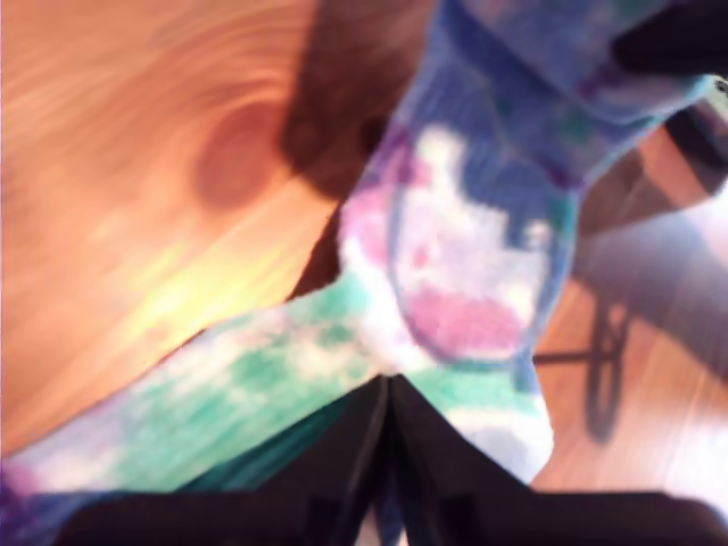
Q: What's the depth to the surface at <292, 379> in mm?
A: Approximately 119 millimetres.
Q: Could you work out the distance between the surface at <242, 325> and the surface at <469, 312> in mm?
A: I'd say 66 millimetres.
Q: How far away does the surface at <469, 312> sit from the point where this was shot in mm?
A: Looks like 149 millimetres.
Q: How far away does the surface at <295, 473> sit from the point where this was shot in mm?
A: That's 85 millimetres.
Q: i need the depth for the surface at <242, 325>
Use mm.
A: Approximately 116 millimetres.
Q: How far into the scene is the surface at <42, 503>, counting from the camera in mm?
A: It's roughly 91 millimetres from the lens.
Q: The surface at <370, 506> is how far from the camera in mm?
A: It's 101 millimetres away.
